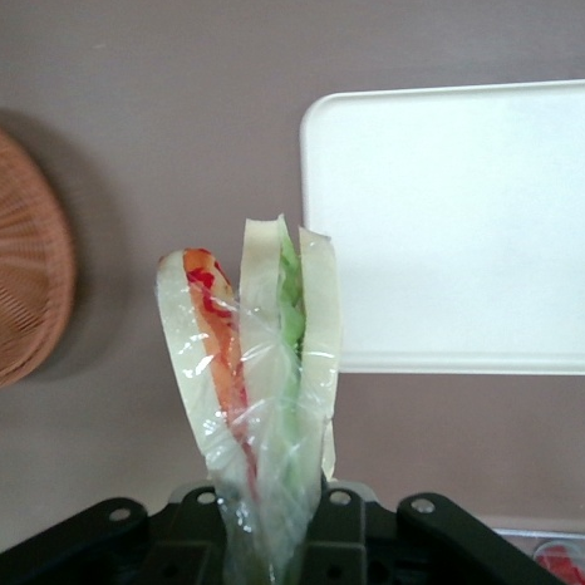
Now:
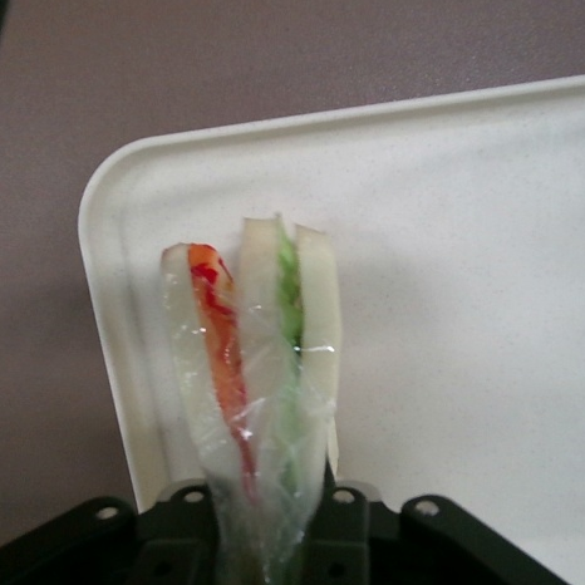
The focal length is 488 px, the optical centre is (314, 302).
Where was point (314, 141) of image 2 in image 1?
[404, 101]
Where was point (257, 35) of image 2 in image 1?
[386, 55]
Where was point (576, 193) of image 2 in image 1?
[509, 133]
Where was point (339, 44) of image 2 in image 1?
[419, 62]
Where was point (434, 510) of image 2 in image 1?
on the gripper
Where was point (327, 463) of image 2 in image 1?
on the gripper
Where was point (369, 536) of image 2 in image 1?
on the gripper
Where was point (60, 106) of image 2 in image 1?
[299, 76]
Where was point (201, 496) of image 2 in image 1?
on the gripper
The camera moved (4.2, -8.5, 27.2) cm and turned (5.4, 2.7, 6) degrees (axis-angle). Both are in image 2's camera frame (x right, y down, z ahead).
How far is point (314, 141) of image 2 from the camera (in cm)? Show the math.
Same point in image 1: (404, 101)
Lens distortion: small
Corrected for the turn = (404, 101) rotated by (-5.4, -2.7, -6) degrees = (360, 147)
Shift in x = 360 - 314 = 46 px
Pixels from centre = 360 - 314 = 46 px
Depth = (focal length · move right - pixels from centre · move ahead) / shift = (488 · 4.2 - 46 · 27.2) / 46 = (2049.6 - 1251.2) / 46 = 798.4 / 46 = 17.4 cm
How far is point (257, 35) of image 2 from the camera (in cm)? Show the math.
Same point in image 1: (386, 55)
Lens distortion: small
Corrected for the turn = (386, 55) rotated by (-5.4, -2.7, -6) degrees = (338, 107)
Shift in x = 338 - 257 = 81 px
Pixels from centre = 338 - 314 = 24 px
Depth = (focal length · move right - pixels from centre · move ahead) / shift = (488 · 4.2 - 24 · 27.2) / 81 = (2049.6 - 652.8) / 81 = 1396.8 / 81 = 17.2 cm
